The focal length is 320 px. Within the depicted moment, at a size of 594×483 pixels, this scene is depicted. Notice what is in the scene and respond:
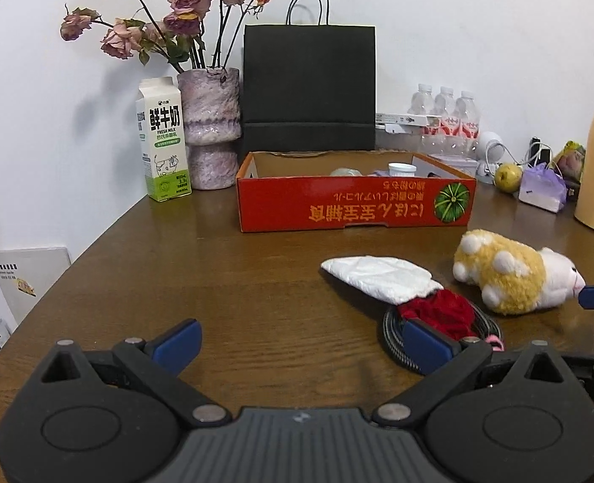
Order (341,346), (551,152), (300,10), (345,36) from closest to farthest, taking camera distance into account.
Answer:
1. (341,346)
2. (345,36)
3. (300,10)
4. (551,152)

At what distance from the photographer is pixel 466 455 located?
41 millimetres

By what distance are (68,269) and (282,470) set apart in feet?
1.282

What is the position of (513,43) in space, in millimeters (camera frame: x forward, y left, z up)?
(592, -602, 557)

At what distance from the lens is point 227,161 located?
598mm

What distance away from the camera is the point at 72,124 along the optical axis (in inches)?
24.08

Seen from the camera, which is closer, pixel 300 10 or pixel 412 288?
pixel 412 288

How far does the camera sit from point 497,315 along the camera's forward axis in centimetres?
22.7

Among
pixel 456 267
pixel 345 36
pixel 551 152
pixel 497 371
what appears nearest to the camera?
pixel 497 371

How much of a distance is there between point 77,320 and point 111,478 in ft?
0.858

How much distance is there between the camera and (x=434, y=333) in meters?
0.110

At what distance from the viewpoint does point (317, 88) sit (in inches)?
21.39

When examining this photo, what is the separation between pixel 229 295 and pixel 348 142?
0.423 m

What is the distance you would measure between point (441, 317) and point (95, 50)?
33.84 inches

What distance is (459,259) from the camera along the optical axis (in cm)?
27.5

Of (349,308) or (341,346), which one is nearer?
(341,346)

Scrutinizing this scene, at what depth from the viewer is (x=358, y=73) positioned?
529 mm

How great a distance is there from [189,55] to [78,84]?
1.184 ft

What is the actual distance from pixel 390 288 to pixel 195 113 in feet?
1.587

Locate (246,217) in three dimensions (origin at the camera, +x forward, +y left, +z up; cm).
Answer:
(38.8, 6.2, 3.0)

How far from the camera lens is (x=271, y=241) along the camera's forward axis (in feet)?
1.234

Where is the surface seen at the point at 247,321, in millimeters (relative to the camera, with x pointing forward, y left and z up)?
(240, 39, -63)
